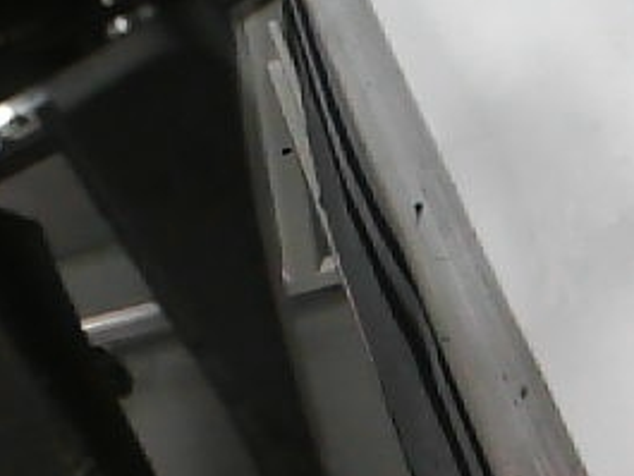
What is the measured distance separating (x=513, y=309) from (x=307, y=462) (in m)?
0.15

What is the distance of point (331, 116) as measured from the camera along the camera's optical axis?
0.37m

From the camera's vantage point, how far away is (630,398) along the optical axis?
9.92 inches

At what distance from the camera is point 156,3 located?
14.3 cm

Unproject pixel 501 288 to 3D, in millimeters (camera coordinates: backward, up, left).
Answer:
(-288, -12, -45)

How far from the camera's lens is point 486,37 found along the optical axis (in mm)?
321

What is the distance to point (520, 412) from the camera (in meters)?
0.27

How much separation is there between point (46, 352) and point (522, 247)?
0.590 feet

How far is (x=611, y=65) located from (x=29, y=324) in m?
0.19

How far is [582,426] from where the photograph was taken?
0.848ft

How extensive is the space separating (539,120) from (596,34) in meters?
0.02

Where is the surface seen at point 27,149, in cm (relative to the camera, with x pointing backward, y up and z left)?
(-13.4, 1.0, 3.3)

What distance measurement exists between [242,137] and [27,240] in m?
0.03

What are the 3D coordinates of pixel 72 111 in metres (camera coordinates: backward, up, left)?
(-0.132, 0.014, 0.027)

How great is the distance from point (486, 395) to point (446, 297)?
31 mm

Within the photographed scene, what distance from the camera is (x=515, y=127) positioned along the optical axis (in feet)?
0.99

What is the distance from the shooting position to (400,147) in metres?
0.33

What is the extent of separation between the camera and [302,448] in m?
0.14
